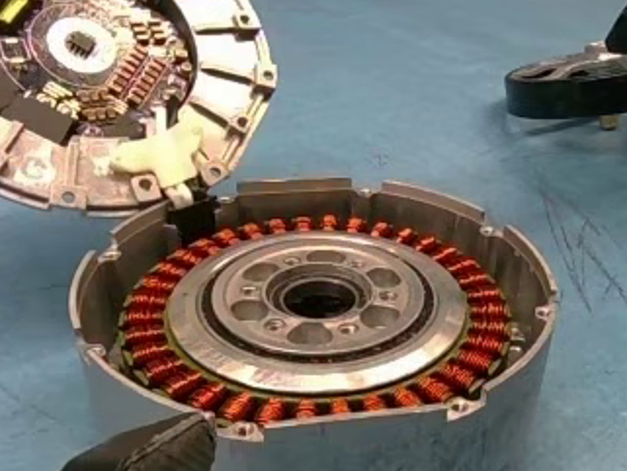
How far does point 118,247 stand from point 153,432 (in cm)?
8.4

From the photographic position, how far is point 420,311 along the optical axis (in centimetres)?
15.5

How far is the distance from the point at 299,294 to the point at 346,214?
0.034m

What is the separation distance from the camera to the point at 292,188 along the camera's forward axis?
19.1 centimetres

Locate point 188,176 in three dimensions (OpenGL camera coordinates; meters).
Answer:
(-0.028, 0.013, -0.184)

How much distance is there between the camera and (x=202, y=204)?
0.184m

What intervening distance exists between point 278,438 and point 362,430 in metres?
0.013

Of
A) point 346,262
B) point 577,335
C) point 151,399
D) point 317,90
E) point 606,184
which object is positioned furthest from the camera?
point 317,90

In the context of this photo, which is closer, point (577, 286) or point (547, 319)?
point (547, 319)

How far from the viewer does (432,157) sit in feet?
0.939

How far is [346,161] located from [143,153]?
0.113 metres

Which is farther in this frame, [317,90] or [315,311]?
[317,90]

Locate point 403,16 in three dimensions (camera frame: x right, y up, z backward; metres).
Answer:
(0.051, 0.121, -0.442)

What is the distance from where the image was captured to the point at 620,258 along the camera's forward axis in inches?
8.74

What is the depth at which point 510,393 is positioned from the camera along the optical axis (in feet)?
0.433

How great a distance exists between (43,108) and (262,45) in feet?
0.185

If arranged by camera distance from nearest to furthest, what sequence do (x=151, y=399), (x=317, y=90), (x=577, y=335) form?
(x=151, y=399) → (x=577, y=335) → (x=317, y=90)

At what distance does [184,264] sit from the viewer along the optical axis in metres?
0.174

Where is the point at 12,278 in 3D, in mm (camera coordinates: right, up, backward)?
(-82, -12, -220)

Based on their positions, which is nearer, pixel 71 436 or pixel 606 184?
pixel 71 436

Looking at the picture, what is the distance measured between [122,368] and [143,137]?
59mm

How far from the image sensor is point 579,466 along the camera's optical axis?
0.504ft

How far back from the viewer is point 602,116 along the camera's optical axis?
0.302 meters
